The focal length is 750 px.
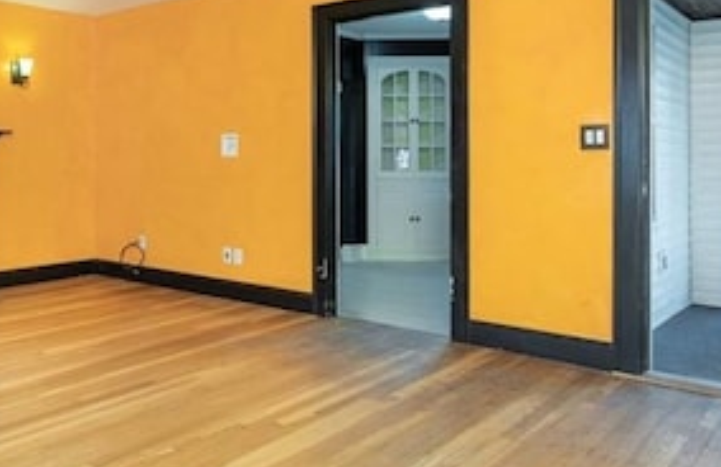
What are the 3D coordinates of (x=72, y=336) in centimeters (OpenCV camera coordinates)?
(-183, 66, 450)

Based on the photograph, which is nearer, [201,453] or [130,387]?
[201,453]

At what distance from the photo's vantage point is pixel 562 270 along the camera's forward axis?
4.60 m

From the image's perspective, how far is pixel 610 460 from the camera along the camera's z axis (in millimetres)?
3143

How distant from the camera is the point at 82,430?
296cm

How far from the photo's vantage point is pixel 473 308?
4.91m

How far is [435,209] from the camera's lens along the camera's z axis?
29.0ft

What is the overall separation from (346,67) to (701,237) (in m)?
3.76

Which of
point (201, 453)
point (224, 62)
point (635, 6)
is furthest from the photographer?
point (224, 62)

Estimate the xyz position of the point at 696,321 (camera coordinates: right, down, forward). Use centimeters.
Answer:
(235, 63, 623)

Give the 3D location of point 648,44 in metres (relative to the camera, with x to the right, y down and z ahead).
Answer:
(1.44, -1.00, 4.35)

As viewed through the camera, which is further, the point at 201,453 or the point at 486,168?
the point at 486,168

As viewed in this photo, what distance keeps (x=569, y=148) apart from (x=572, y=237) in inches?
19.5

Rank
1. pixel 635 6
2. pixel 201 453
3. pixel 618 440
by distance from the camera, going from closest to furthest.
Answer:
pixel 201 453 < pixel 618 440 < pixel 635 6

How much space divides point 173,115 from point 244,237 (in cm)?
130

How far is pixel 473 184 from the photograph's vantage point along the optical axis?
490 centimetres

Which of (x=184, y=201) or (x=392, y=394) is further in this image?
(x=184, y=201)

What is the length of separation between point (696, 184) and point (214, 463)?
544 cm

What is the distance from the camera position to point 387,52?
8.66 m

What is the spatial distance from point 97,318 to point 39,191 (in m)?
1.92

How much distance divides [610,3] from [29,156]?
464 centimetres

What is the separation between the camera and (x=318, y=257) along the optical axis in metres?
5.49

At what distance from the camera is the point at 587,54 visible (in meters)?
4.46
